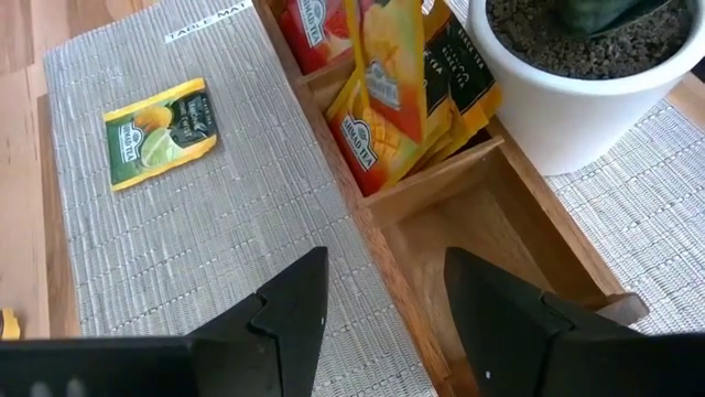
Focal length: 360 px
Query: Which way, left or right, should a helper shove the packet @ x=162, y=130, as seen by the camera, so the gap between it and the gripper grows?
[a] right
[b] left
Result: b
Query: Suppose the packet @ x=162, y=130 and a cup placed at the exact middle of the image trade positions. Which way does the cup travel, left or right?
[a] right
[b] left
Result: b
